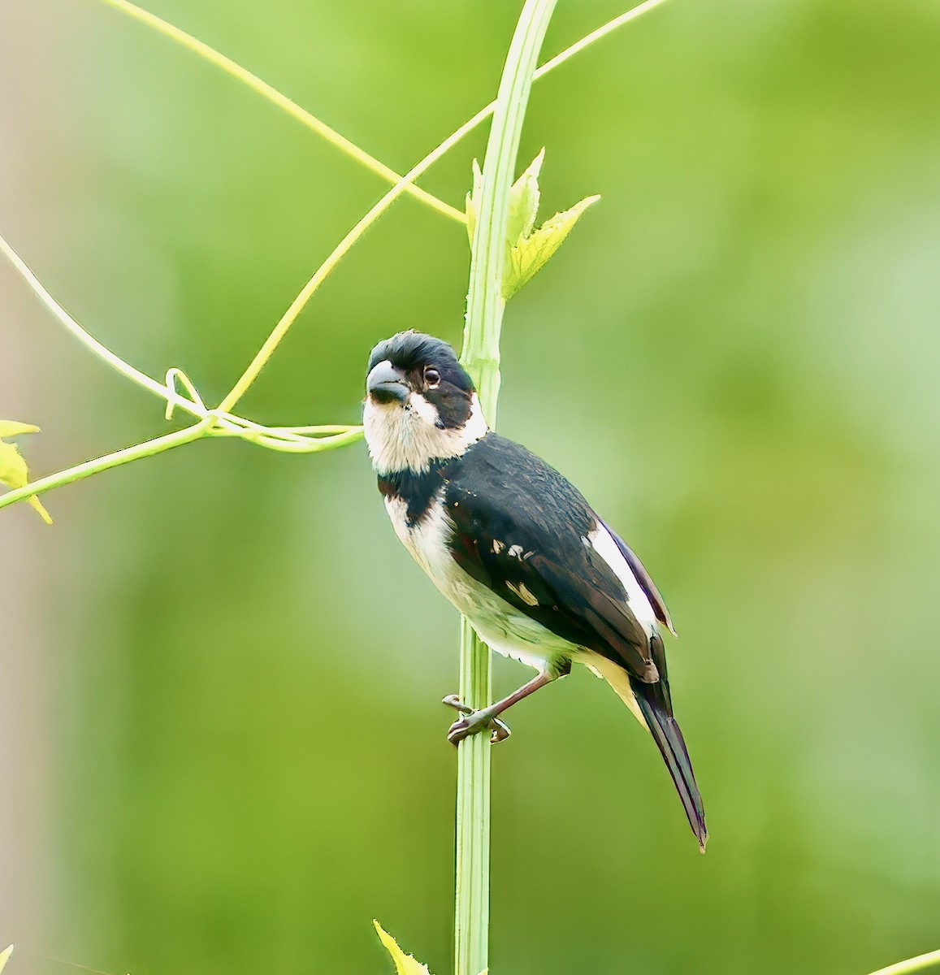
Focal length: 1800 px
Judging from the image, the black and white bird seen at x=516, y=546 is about 103 millimetres long.
